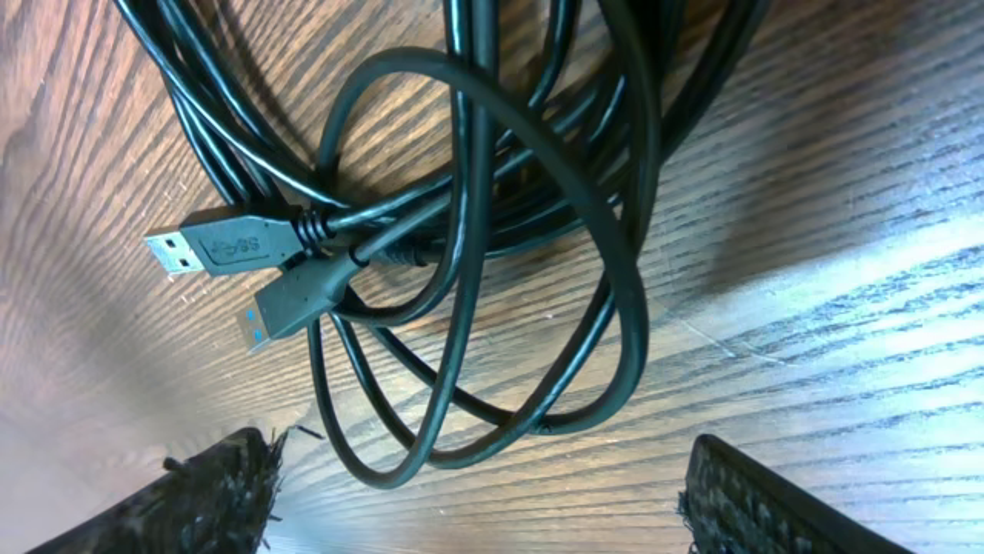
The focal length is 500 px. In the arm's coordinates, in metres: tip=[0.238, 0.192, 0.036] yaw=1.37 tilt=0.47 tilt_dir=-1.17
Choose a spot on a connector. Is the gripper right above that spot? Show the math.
Connector: at (305, 291)
Where the gripper would land: (559, 303)
Error right in the image ≈ -0.057 m
Error up in the image ≈ 0.007 m
Image right, in the arm's axes = (cos(yaw), sin(yaw)) = (cos(1.37), sin(1.37)) = (0.199, 0.980)
Image up, in the arm's axes = (-sin(yaw), cos(yaw)) = (-0.980, 0.199)
Move = error right × image right + error up × image up = -0.057 × (0.199, 0.980) + 0.007 × (-0.980, 0.199) = (-0.018, -0.054) m
New position = tip + move = (0.238, 0.192) + (-0.018, -0.054) = (0.220, 0.138) m
Distance to move = √((-0.018)² + (-0.054)²) = 0.057 m
Lined up (within 0.02 m)? 0.057 ≥ 0.02, so no
